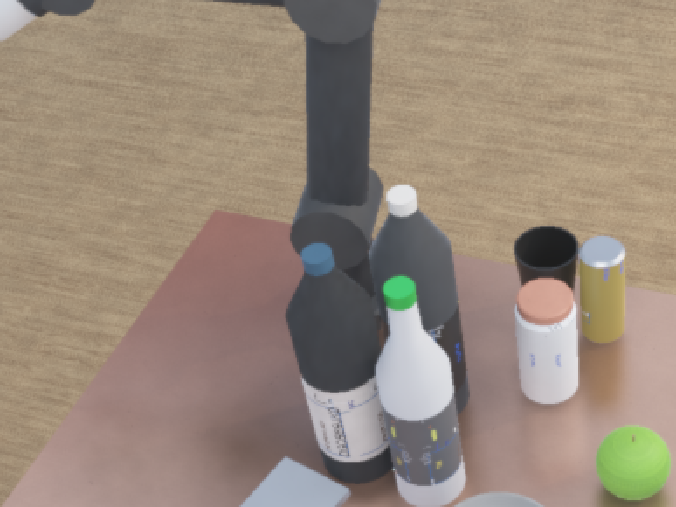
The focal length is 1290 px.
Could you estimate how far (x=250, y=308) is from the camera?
167.2 cm

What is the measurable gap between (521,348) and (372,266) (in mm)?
210

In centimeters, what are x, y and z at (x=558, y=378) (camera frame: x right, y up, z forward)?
(24.8, -14.1, 144.2)

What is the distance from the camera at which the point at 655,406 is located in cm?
145.1

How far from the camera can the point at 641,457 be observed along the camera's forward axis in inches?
51.88

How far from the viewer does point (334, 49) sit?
4.388ft

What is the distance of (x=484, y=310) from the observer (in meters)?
1.60

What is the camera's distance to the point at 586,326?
1.52m

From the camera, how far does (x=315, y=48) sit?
134.9cm

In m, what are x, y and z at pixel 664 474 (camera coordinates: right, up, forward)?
(0.342, -0.232, 1.327)

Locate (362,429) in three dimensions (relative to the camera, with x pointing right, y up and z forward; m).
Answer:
(0.026, -0.187, 1.378)

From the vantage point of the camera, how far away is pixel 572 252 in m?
1.54

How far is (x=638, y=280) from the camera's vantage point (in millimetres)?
2714
